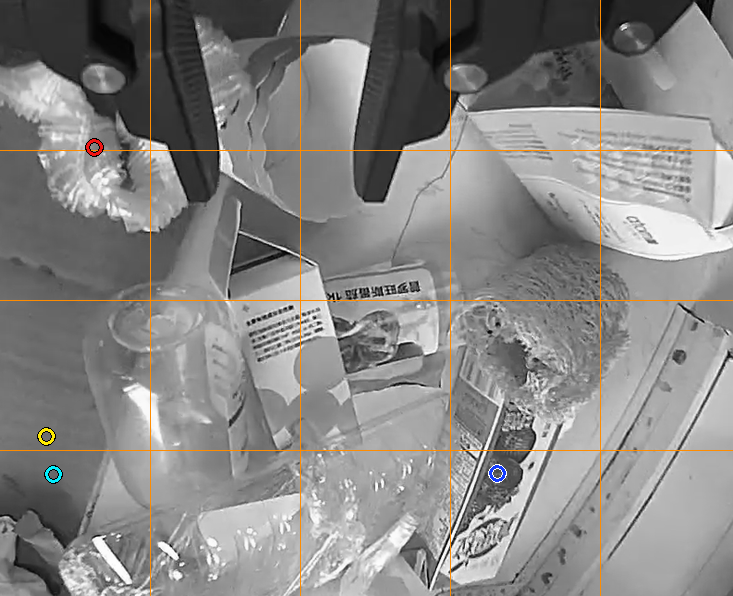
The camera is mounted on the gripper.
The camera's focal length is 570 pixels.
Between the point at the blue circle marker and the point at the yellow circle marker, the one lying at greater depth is the point at the blue circle marker.
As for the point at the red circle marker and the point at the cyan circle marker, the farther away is the point at the cyan circle marker.
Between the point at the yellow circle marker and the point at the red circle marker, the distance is 5 inches.
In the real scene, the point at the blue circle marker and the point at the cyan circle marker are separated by 8 inches, point to point.
